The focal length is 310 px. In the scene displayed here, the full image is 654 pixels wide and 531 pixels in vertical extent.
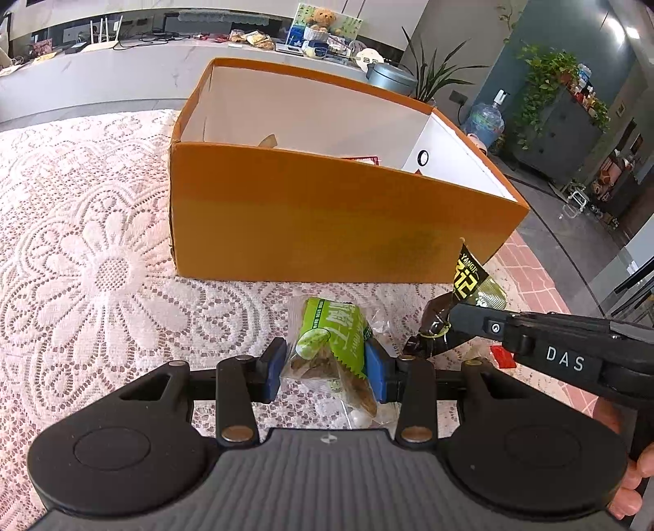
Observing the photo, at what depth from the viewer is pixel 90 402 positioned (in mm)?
134

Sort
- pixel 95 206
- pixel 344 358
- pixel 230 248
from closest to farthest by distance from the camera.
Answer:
pixel 344 358
pixel 230 248
pixel 95 206

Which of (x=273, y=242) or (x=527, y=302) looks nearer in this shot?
(x=273, y=242)

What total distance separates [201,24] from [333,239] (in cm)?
180.8

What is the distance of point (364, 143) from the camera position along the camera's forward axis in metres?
0.382

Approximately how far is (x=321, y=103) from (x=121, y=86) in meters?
1.461

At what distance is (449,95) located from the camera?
189.3 centimetres

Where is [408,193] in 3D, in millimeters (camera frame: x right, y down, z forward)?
(53, -52, 192)

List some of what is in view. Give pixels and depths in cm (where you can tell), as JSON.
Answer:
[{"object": "small red packet", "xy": [503, 356]}, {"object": "open orange box", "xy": [327, 221], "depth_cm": 19.8}, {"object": "green snack packet", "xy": [333, 339], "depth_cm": 13.2}, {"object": "white lace cloth", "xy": [90, 262]}]

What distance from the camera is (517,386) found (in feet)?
0.243

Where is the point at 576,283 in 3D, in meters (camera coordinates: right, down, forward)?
(1.469, 0.066, 1.370)

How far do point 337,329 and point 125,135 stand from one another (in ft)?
1.244

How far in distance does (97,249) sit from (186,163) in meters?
0.138

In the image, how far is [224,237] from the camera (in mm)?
189

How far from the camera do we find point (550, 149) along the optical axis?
2.108 meters

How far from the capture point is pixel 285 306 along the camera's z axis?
0.750ft

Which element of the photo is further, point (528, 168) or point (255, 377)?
point (528, 168)

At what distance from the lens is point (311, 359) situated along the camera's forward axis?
0.133 meters
